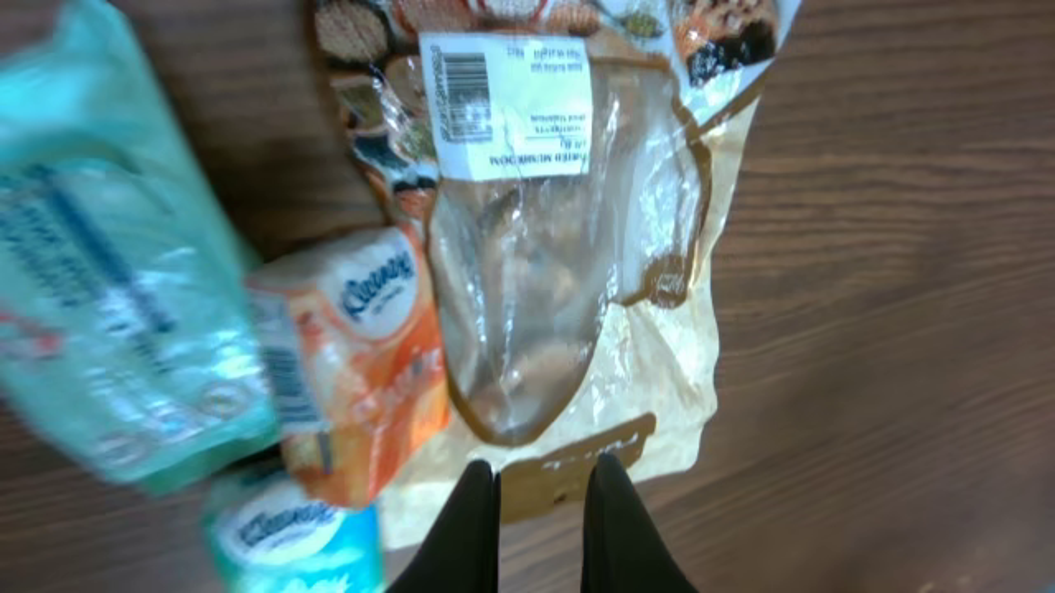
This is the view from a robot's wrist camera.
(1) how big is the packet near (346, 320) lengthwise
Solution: approximately 0.076m
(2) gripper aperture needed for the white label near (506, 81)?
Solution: approximately 0.048m
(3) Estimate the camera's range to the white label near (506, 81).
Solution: approximately 0.149m
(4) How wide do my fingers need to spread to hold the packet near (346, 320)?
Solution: approximately 0.050m
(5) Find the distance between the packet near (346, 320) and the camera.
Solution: approximately 0.148m
